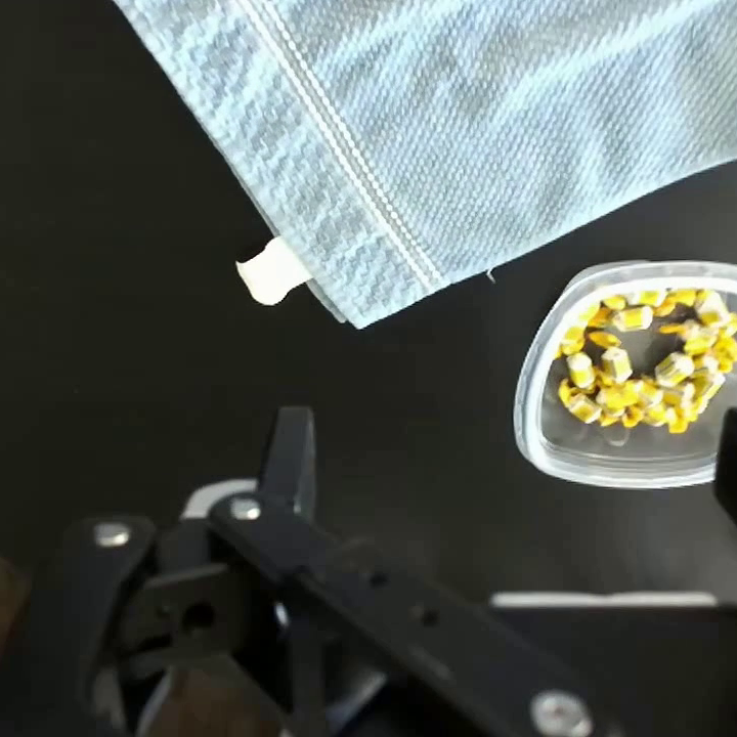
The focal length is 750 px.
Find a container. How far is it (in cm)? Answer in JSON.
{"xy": [630, 474], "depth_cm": 56.6}
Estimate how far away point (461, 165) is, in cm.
43.6
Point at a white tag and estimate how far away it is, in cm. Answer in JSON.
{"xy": [273, 272], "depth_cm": 47.4}
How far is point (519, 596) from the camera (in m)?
0.688
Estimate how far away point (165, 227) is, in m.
0.456
